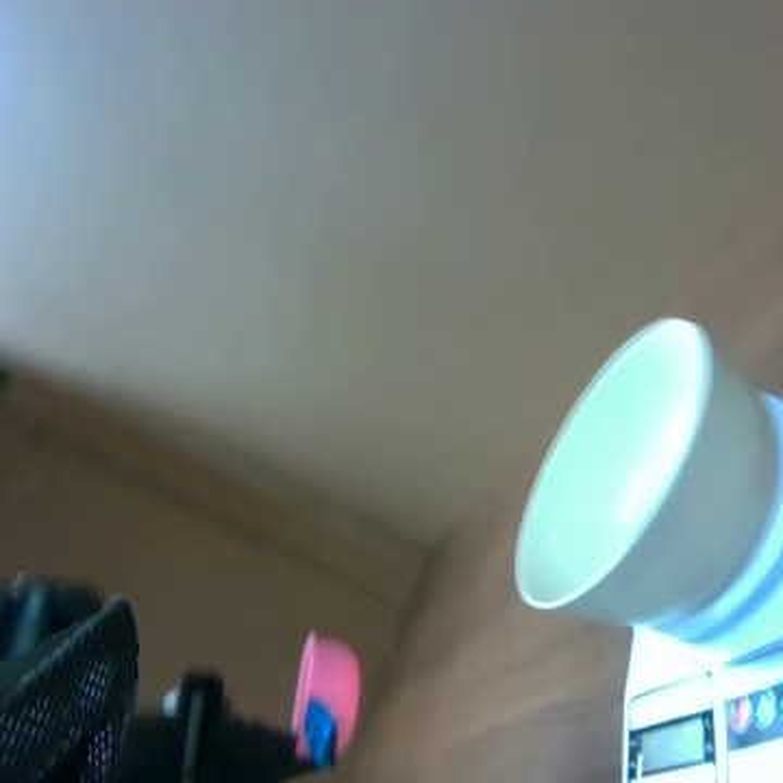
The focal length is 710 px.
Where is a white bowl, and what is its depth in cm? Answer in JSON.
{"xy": [677, 501], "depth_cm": 29.3}
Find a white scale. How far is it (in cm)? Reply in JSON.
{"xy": [712, 684], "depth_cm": 33.0}
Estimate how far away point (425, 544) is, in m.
1.136
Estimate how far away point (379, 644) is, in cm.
103.2
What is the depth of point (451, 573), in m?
0.953
